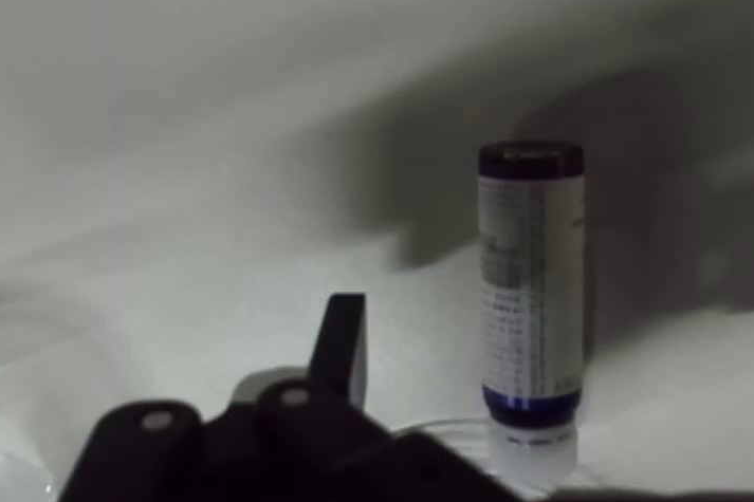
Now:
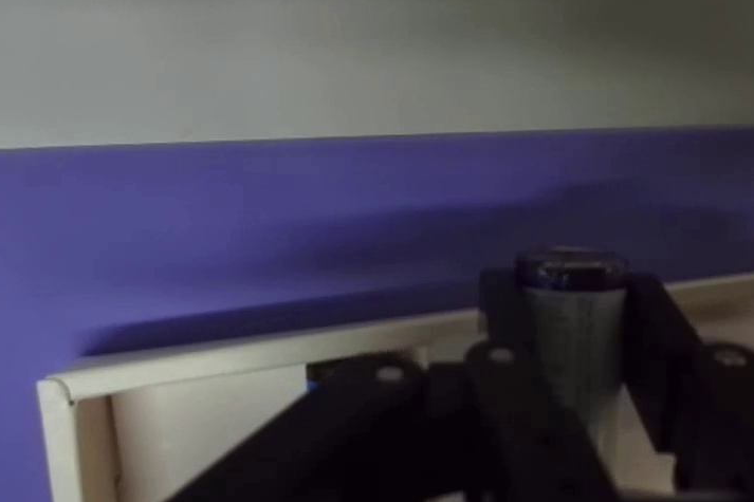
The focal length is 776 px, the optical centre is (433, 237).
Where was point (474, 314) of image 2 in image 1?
moved
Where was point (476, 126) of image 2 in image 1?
out of view
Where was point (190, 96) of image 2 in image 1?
out of view
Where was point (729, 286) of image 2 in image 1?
out of view
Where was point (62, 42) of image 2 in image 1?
out of view
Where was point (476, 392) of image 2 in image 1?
on the gripper
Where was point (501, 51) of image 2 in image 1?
out of view
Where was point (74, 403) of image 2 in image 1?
out of view
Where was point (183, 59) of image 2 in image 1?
out of view
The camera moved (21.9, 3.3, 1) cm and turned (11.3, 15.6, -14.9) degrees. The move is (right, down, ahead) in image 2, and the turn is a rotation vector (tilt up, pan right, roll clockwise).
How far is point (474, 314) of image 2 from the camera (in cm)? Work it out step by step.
Match in image 1: it moved, so can't triangulate
Depth ~ 19.7 cm
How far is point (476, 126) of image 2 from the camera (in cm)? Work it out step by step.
Match in image 1: out of view, so can't triangulate
Depth ~ 21.6 cm
